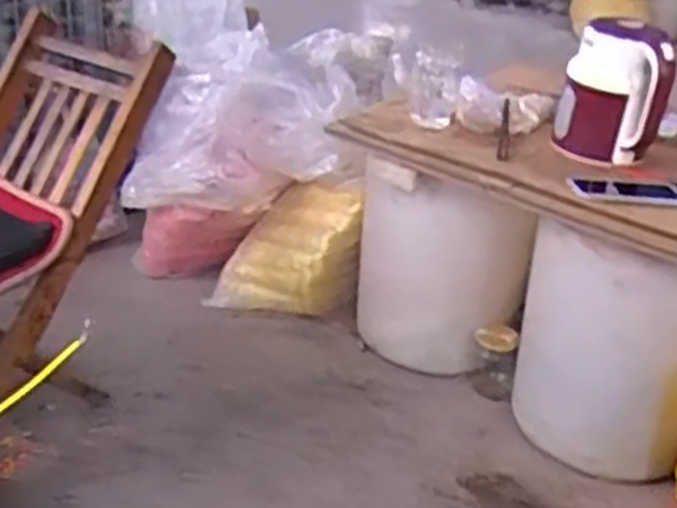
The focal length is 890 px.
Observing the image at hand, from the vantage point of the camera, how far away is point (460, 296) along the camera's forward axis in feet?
5.34

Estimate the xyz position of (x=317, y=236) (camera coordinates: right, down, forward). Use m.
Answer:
(-0.044, -0.035, 1.830)

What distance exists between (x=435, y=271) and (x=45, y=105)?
73.8 cm

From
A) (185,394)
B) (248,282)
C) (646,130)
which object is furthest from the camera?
(248,282)

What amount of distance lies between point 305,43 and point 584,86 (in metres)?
0.87

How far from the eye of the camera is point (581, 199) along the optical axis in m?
1.33

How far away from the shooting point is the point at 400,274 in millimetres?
1637

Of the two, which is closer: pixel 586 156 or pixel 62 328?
pixel 586 156

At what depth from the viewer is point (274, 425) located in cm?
155.5

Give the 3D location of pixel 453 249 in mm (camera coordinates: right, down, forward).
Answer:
(200, -8, 1575)

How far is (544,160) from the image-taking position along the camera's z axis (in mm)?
1483

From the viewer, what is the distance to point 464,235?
154.9 cm

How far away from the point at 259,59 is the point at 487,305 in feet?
2.39

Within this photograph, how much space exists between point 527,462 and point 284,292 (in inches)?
22.75

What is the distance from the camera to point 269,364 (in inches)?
66.60

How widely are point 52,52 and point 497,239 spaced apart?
82.3cm

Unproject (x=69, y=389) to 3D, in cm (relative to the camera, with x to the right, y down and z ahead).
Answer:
(-47.7, 24.1, 155.5)

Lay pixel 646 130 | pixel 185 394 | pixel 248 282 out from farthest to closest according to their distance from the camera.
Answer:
1. pixel 248 282
2. pixel 185 394
3. pixel 646 130

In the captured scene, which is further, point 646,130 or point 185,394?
point 185,394

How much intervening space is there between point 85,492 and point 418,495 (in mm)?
532

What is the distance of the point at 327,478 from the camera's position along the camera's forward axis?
4.775 feet

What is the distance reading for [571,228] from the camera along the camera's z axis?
1.37m

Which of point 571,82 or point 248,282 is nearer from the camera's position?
point 571,82
